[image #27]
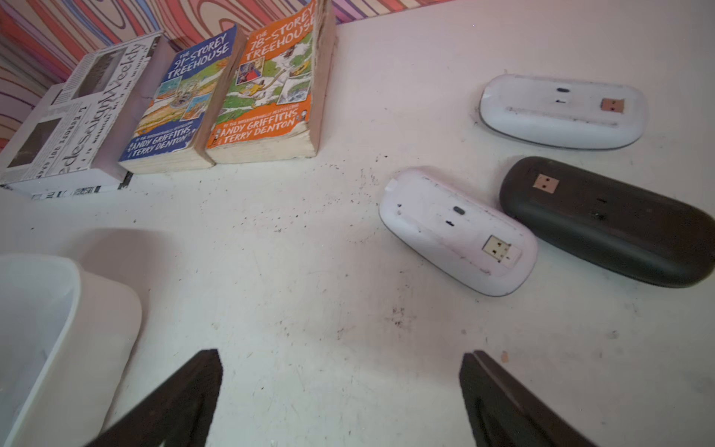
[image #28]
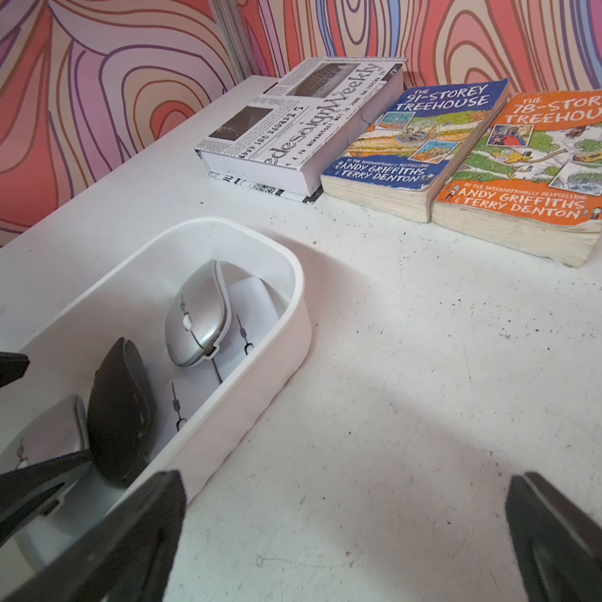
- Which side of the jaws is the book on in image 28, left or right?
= right
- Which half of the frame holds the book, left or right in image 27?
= left
